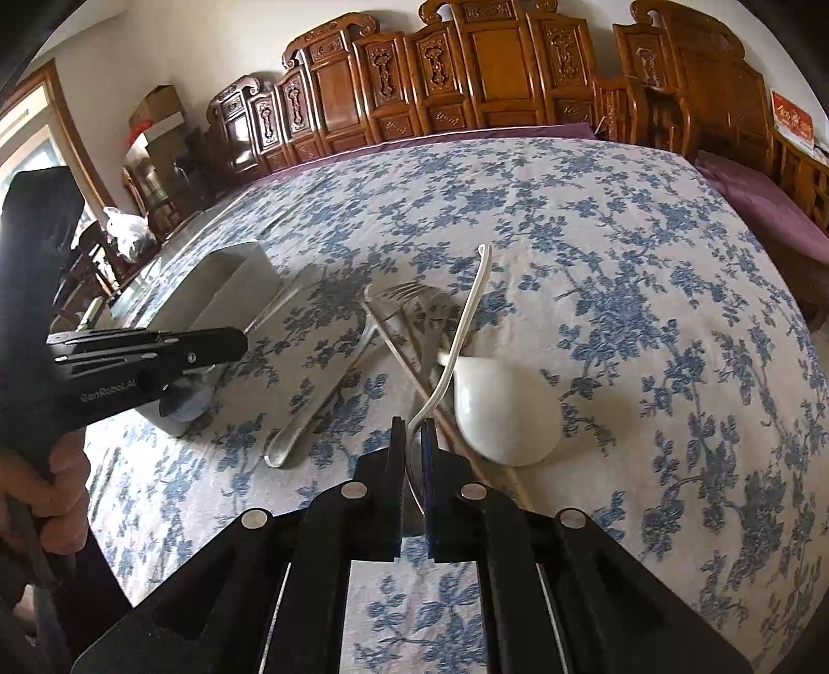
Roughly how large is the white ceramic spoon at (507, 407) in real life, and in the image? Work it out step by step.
Actual size ≈ 5.3 cm
Endpoints: (505, 466), (510, 360)
Size in the image = √((510 − 505)² + (466 − 360)²) = 106 px
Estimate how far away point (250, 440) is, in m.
0.20
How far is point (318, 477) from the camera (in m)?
0.17
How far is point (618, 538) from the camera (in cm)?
10.7
